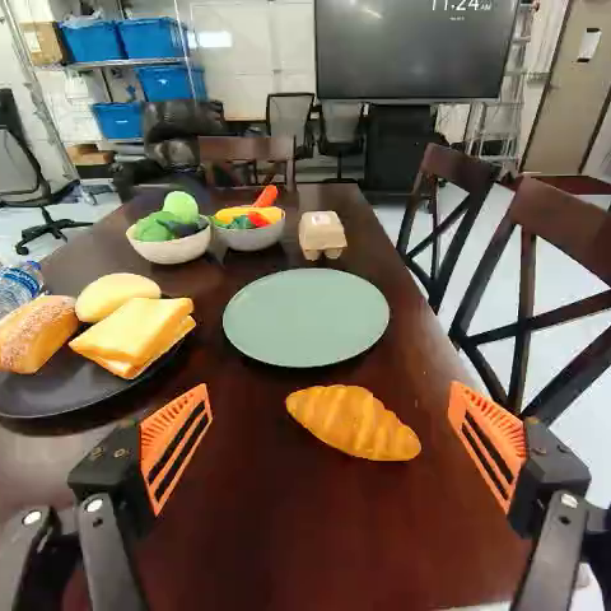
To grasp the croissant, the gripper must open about 0.064 meters.
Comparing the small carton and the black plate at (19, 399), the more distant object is the small carton.
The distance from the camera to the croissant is 0.286 meters.
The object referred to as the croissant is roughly 0.124 meters long.
